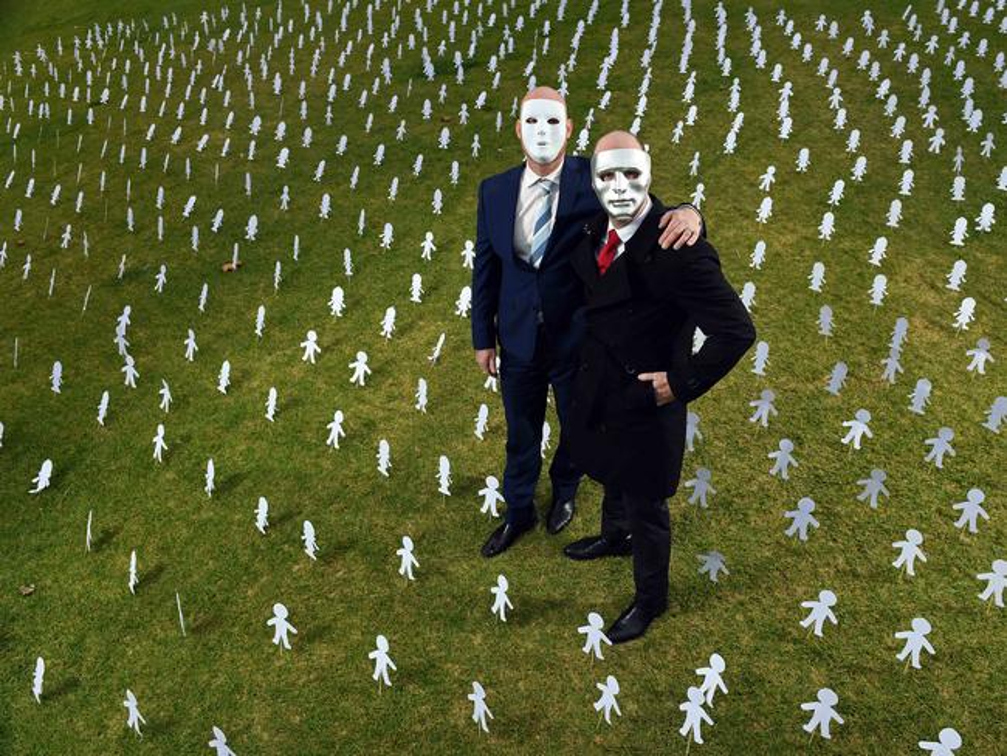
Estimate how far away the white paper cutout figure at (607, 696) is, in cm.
358.7
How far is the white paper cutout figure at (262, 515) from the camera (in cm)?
476.6
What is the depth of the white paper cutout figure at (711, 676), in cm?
355.3
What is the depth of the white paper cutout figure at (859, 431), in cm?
494.1
